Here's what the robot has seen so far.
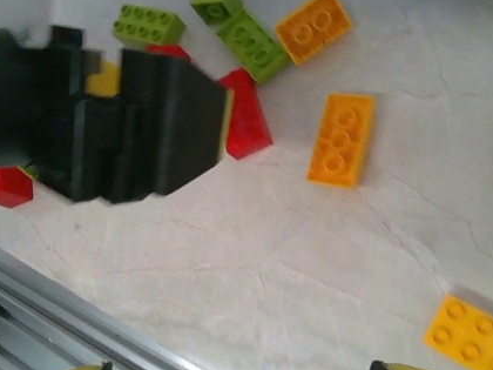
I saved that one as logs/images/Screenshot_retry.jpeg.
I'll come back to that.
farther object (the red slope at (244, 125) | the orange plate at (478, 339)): the red slope
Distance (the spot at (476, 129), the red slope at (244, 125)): 15.5 cm
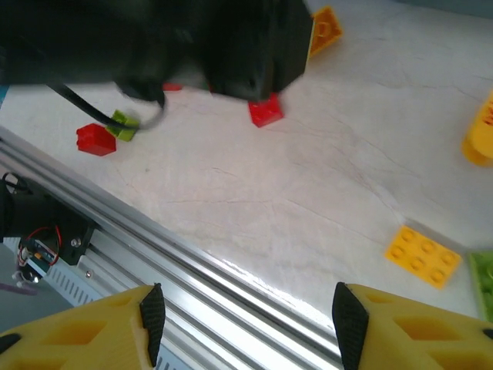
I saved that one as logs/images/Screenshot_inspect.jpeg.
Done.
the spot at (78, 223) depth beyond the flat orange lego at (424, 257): 18.6 cm
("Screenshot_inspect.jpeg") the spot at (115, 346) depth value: 6.1 cm
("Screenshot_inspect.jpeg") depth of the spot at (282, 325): 30.2 cm
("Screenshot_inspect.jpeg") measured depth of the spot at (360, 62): 30.5 cm
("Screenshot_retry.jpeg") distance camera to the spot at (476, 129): 29.8 cm
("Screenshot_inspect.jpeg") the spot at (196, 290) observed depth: 34.7 cm
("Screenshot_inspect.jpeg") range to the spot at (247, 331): 31.5 cm
